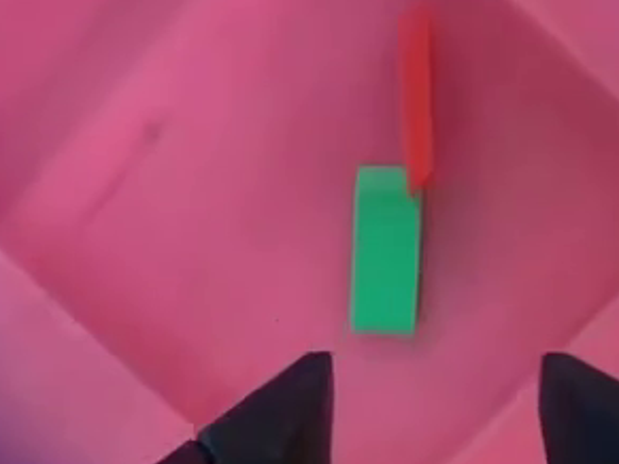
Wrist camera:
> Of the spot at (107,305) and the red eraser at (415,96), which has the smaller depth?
The red eraser at (415,96)
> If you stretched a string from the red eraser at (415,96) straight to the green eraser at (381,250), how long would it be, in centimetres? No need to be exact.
5cm
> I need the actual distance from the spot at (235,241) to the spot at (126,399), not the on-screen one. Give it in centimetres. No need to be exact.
7cm
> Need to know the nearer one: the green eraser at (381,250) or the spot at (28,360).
The green eraser at (381,250)
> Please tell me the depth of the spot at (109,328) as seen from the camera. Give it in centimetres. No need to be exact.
23cm
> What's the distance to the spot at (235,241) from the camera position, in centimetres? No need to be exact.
22cm
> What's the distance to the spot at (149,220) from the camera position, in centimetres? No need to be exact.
23cm
